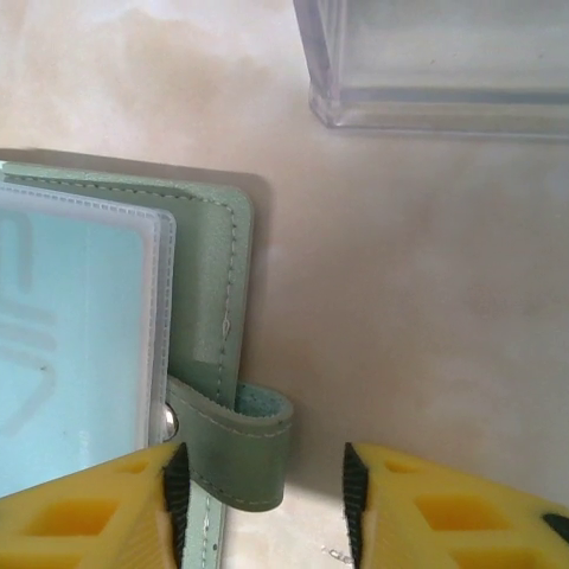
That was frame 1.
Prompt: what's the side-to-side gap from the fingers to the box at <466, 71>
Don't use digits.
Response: Three centimetres to the right

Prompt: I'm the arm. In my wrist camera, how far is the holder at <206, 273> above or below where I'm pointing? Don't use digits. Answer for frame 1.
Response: Three centimetres up

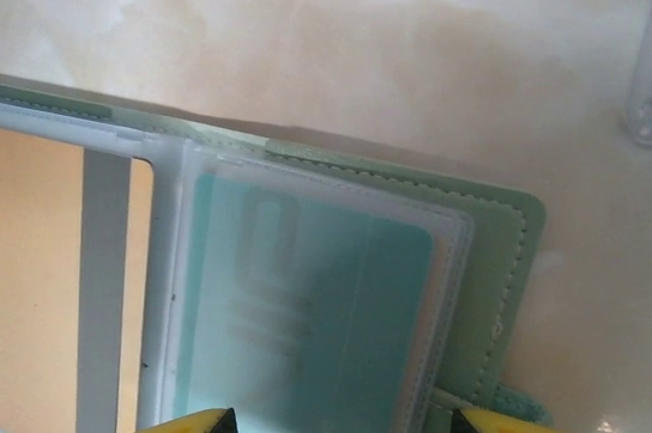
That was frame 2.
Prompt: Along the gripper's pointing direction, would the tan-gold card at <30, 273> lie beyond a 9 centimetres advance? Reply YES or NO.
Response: NO

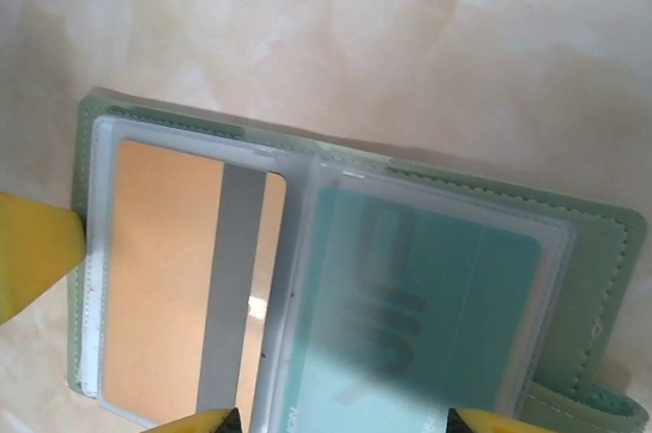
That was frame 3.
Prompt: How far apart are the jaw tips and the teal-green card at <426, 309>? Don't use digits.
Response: Four centimetres

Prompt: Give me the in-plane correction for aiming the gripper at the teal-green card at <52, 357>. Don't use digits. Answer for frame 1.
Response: Five centimetres to the left, one centimetre up

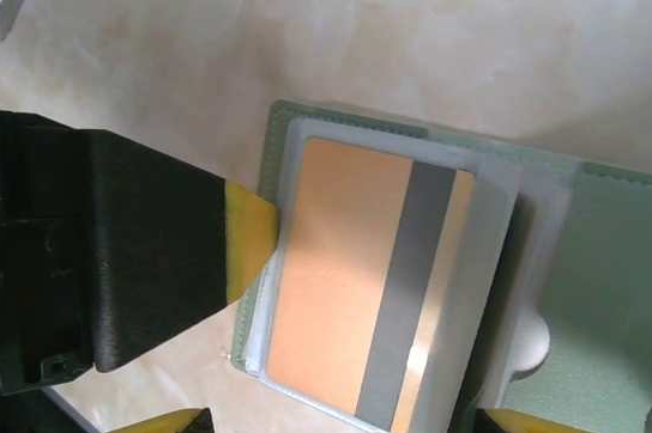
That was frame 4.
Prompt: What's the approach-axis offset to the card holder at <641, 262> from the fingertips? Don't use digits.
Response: Four centimetres

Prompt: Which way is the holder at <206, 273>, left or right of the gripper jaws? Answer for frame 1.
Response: Left

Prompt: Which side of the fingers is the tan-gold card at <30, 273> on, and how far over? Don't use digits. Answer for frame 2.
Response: Eight centimetres to the left

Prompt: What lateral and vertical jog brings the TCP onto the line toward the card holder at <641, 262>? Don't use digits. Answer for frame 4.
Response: Eight centimetres to the right, two centimetres up

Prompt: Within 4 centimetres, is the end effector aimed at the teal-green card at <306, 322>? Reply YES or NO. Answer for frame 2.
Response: YES

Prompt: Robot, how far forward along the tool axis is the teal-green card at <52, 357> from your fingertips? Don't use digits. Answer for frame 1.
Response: Two centimetres

